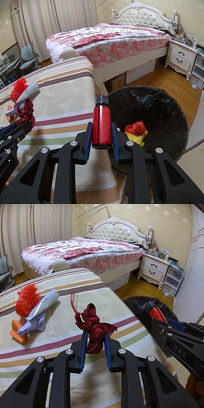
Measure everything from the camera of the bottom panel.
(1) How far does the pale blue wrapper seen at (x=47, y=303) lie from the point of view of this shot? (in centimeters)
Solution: Roughly 17.3 centimetres.
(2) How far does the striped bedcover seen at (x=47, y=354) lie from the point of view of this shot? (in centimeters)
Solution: Roughly 12.1 centimetres.
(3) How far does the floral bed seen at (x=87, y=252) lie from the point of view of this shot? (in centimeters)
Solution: Roughly 68.6 centimetres.
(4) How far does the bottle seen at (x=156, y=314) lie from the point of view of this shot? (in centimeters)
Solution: Roughly 15.6 centimetres.
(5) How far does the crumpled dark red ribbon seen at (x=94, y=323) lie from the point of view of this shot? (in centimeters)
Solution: Roughly 11.7 centimetres.
